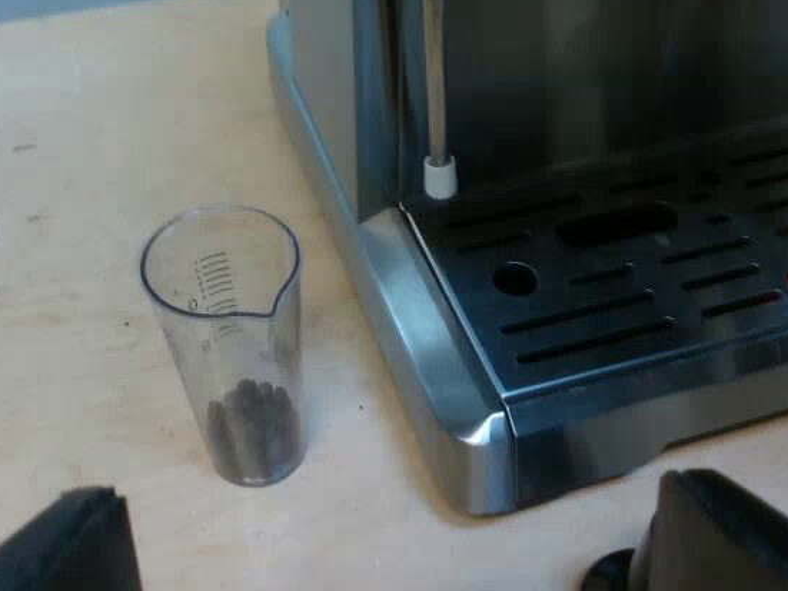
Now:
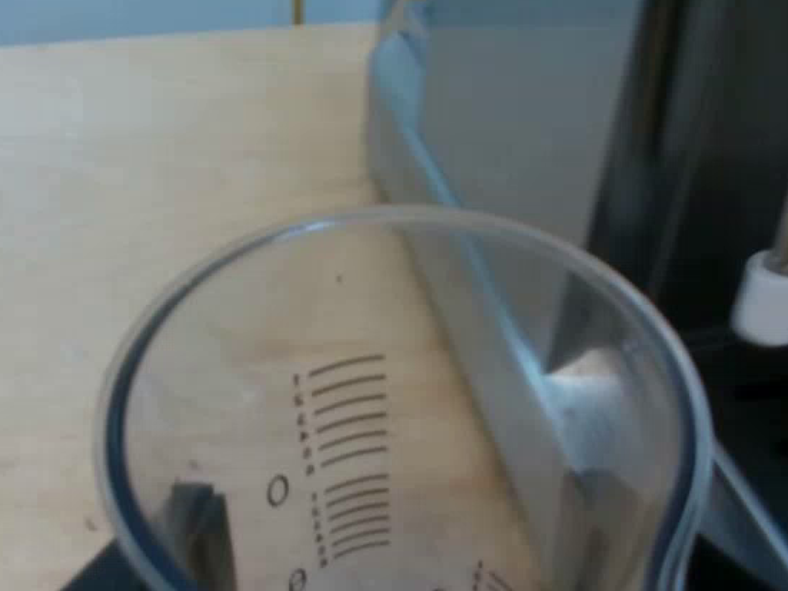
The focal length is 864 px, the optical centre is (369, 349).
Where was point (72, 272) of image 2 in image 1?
[91, 184]
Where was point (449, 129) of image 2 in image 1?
[309, 85]
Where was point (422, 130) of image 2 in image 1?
[298, 82]
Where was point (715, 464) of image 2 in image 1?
[426, 258]
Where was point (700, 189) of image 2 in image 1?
[407, 126]
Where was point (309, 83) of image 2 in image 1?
[234, 37]
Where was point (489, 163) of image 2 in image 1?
[326, 109]
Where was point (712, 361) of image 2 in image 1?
[435, 210]
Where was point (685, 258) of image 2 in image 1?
[411, 159]
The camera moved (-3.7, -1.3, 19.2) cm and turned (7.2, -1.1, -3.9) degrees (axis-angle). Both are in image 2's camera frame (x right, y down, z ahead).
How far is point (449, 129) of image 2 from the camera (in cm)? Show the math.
In image 1: (309, 85)
Lens distortion: small
Without the rotation = (309, 85) rotated by (-7.2, 1.1, 3.9) degrees = (341, 197)
Disparity in x = 341 - 449 = -108 px
Pixels from centre = 341 - 369 = -28 px
Depth = (focal length × move right - pixels from centre × move ahead) / disparity = (864 × (-3.7) - (-28) × 19.2) / (-108) = (-3196.8 - (-537.6)) / (-108) = -2659.2 / (-108) = 24.6 cm
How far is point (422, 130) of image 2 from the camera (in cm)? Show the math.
In image 1: (298, 82)
Lens distortion: small
Without the rotation = (298, 82) rotated by (-7.2, 1.1, 3.9) degrees = (331, 194)
Disparity in x = 331 - 422 = -91 px
Pixels from centre = 331 - 369 = -38 px
Depth = (focal length × move right - pixels from centre × move ahead) / disparity = (864 × (-3.7) - (-38) × 19.2) / (-91) = (-3196.8 - (-729.6)) / (-91) = -2467.2 / (-91) = 27.1 cm
